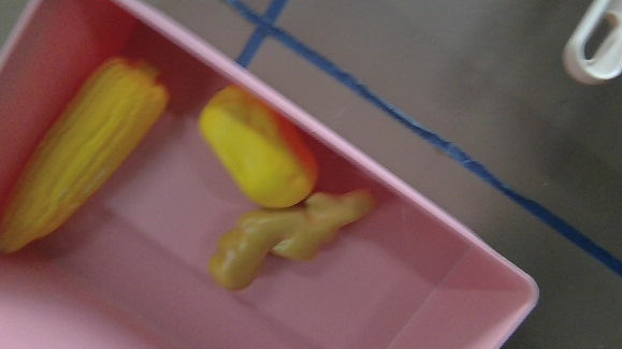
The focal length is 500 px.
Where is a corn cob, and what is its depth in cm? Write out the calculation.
Pixel: (120, 102)
Edge pixels: (46, 134), (103, 181)
Apparent size = √((103 − 46)² + (181 − 134)²) = 74 px
Real size ≈ 5.1 cm
Depth = focal length × real size ÷ apparent size = 500 × 5.1 ÷ 74 = 34.5 cm
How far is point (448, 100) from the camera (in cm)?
39.5
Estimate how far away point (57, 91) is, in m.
0.339
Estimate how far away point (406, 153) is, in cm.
40.0
